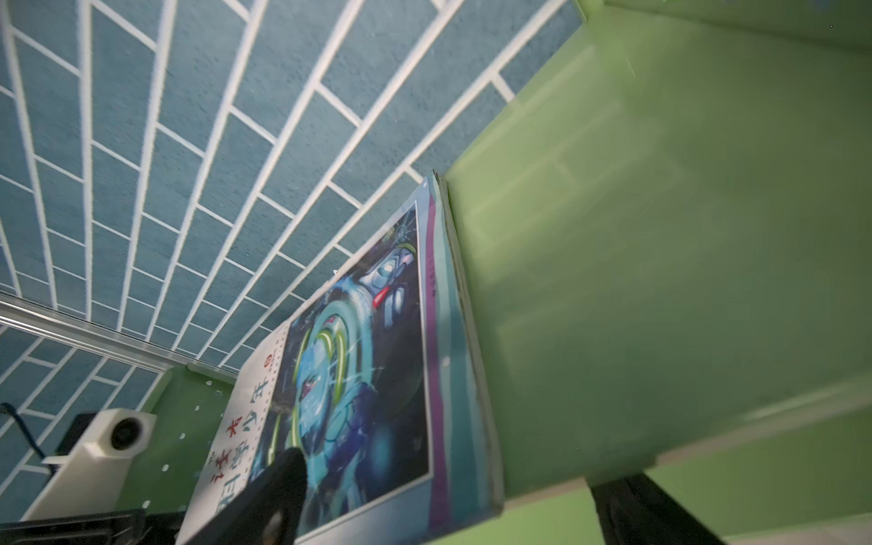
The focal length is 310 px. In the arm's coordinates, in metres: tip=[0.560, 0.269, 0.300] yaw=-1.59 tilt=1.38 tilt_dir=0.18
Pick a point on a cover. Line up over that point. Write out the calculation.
Cover: at (367, 376)
Where the gripper would land: (446, 459)
Gap right in the picture ≈ -0.053 m
Gap up in the picture ≈ 0.049 m
Picture right, in the arm's axes = (cos(yaw), sin(yaw)) = (cos(-1.59), sin(-1.59)) = (-0.019, -1.000)
Picture up, in the arm's axes = (-sin(yaw), cos(yaw)) = (1.000, -0.019)
Move = gap right · picture right + gap up · picture up = -0.053 · (-0.019, -1.000) + 0.049 · (1.000, -0.019) = (0.050, 0.052) m
Target = tip + move = (0.560, 0.269) + (0.050, 0.052) = (0.610, 0.321) m
Distance to move = √(0.050² + 0.052²) = 0.072 m
Already lined up (within 0.02 m)? 0.072 ≥ 0.02, so no
